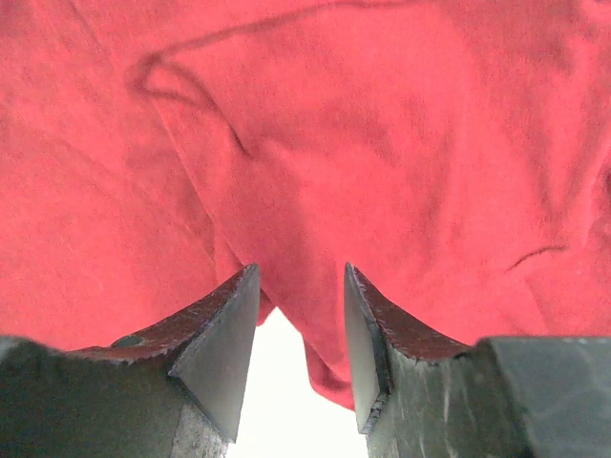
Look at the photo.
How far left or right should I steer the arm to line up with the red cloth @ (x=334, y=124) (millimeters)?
Around 14 mm to the right.
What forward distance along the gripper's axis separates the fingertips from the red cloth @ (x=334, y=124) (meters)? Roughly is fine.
0.06 m or so.
